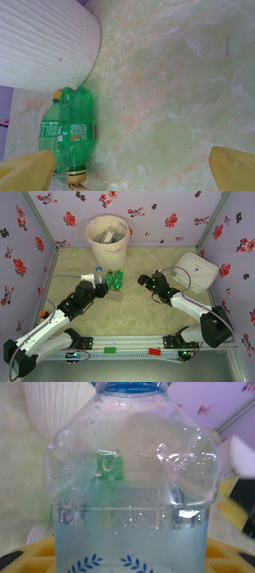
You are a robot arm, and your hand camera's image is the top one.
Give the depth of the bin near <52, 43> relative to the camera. 10.1 in.
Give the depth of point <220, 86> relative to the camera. 7.1 in.
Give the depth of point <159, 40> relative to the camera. 9.7 in.
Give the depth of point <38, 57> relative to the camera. 10.0 in.
